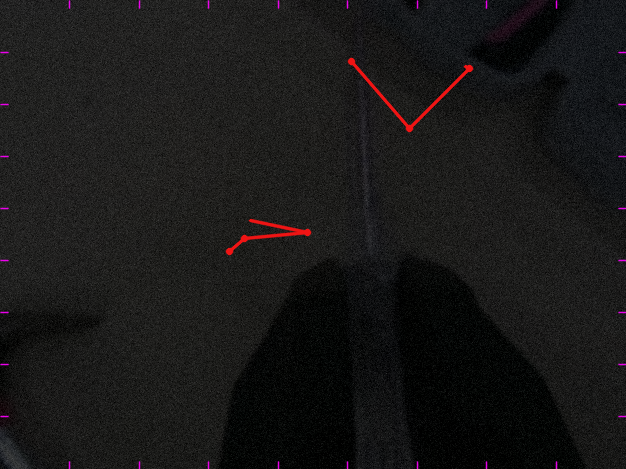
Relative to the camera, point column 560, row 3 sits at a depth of 0.166 metres.
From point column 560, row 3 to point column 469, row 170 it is 0.067 metres.
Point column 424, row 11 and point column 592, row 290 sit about 0.104 metres from each other.
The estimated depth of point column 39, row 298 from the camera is 0.152 metres.
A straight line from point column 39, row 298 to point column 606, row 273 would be 0.173 metres long.
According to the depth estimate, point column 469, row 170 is 0.160 metres from the camera.
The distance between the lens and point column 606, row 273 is 0.155 metres.
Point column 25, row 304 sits 0.152 metres from the camera.
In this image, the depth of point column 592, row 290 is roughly 0.153 metres.
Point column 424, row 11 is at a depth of 0.165 metres.
